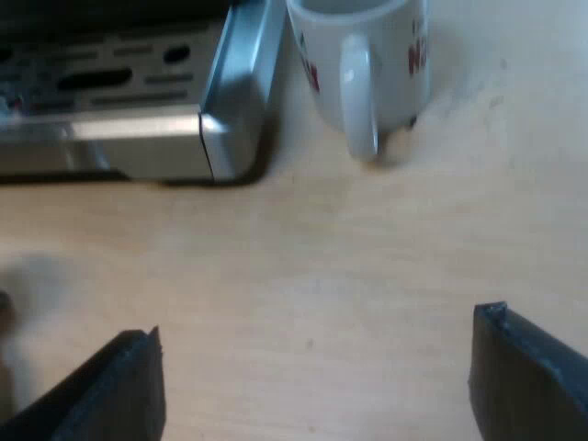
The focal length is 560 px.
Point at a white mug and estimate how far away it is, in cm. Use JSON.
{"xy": [364, 48], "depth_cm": 30.3}
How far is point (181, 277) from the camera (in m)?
0.340
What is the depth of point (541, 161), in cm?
33.3
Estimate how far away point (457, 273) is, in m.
0.303
